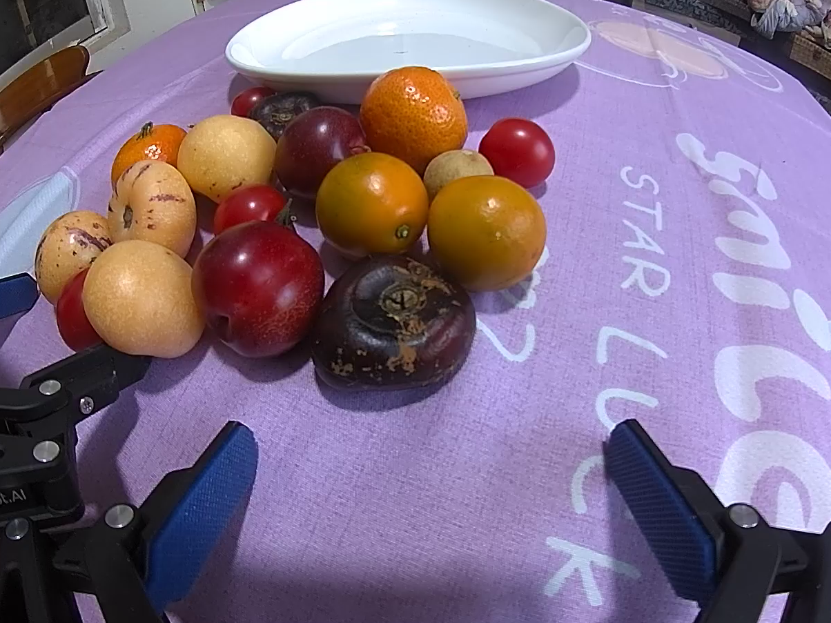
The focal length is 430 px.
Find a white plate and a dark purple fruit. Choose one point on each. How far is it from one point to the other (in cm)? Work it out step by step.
White plate: at (493, 39), depth ~ 29.0 cm
Dark purple fruit: at (393, 325), depth ~ 11.4 cm
Gap in the image plane ~ 23.0 cm
Depth gap = 29.0 - 11.4 = 17.6 cm
Distance = sqrt(gap in the image plane**2 + depth gap**2) = sqrt(23.0**2 + 17.6**2) = 29.0 cm
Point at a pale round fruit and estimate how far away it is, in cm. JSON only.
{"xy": [136, 294], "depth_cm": 10.5}
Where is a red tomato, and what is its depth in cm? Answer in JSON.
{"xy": [520, 152], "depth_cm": 16.3}
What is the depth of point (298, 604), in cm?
8.8
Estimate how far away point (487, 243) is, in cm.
12.6
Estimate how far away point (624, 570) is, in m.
0.092
